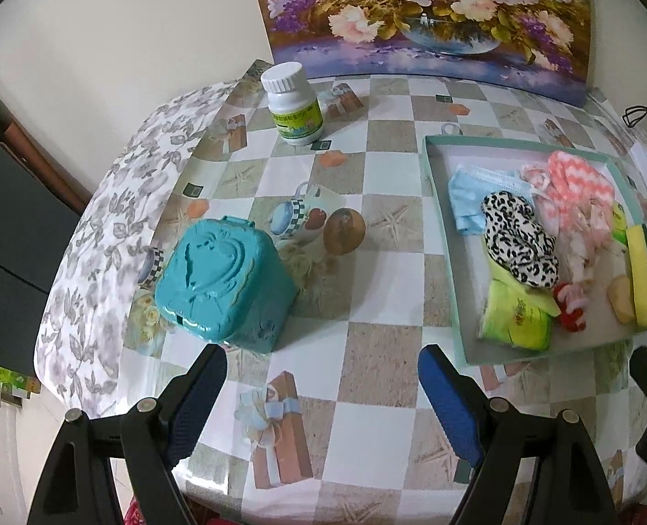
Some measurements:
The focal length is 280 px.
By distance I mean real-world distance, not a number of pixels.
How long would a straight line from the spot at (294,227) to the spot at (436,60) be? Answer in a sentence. I get 38.1 centimetres.
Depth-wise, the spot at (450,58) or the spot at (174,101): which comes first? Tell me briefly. Going with the spot at (450,58).
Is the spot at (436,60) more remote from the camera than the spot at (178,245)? Yes.
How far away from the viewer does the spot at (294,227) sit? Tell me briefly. Around 28.3 centimetres.
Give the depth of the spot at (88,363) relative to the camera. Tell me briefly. Estimated at 26.1 centimetres.
